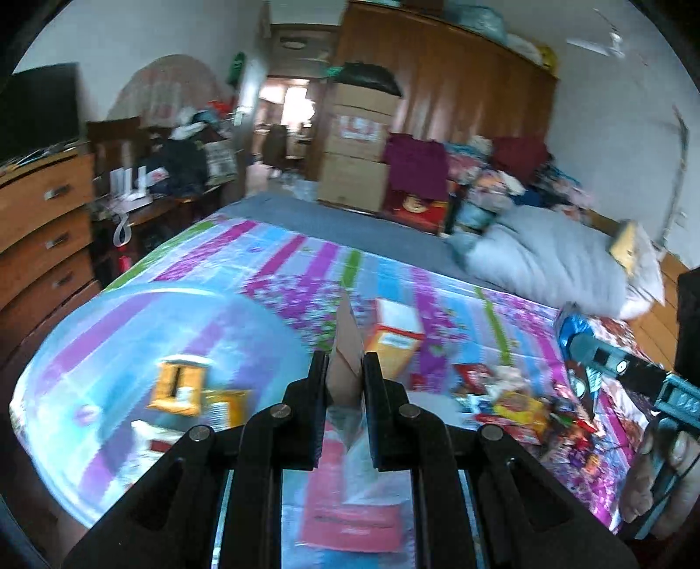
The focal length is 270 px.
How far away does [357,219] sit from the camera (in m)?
1.245

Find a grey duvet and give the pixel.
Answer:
[546,258]

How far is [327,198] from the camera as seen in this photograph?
1698mm

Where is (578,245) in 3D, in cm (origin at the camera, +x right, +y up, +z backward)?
(101.2, 20.6, -85.7)

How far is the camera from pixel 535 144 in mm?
1443

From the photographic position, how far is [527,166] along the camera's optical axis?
140.5cm

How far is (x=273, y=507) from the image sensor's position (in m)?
0.044

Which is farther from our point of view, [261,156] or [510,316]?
[261,156]

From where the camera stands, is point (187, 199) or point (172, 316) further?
point (187, 199)

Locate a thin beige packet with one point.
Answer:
[348, 346]

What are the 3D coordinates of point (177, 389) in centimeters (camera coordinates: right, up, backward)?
(-23.6, -13.4, -29.8)

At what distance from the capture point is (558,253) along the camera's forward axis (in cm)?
88.5

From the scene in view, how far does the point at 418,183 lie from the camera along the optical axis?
154.8 centimetres

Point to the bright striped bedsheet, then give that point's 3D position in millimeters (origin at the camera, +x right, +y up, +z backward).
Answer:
[285,272], at (-166, 53, -685)

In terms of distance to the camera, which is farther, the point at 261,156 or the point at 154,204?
the point at 261,156

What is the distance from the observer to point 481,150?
1612 mm

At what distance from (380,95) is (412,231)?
38.43 inches

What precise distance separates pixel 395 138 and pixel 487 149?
69.7 cm

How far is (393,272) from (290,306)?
1.277 feet

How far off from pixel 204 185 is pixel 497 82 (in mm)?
2424
